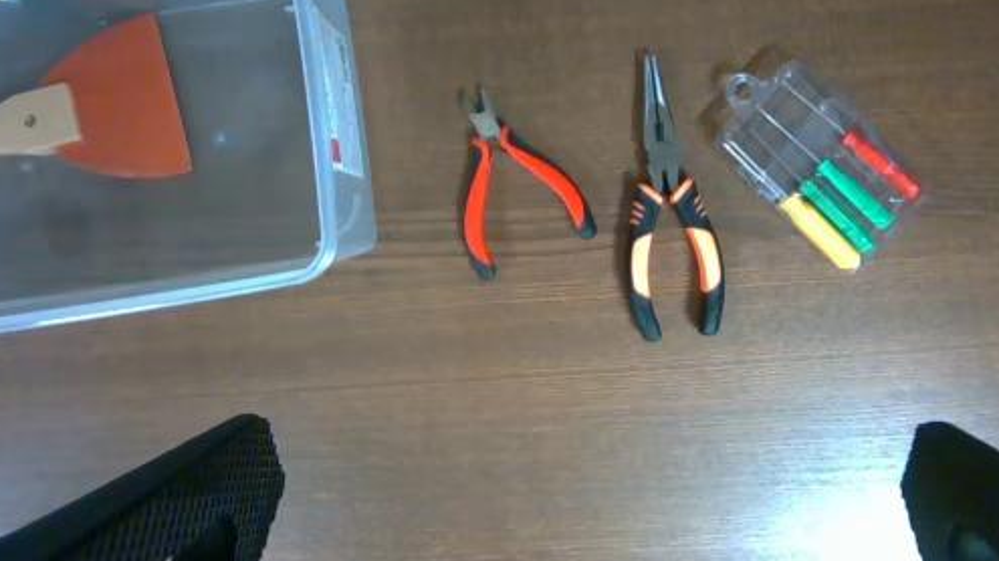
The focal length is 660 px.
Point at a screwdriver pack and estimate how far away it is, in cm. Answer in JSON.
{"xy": [810, 154], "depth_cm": 39.3}
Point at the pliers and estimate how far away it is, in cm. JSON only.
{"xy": [491, 130], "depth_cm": 38.9}
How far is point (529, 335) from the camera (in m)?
0.39
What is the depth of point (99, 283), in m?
0.39
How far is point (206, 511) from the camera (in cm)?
7.8
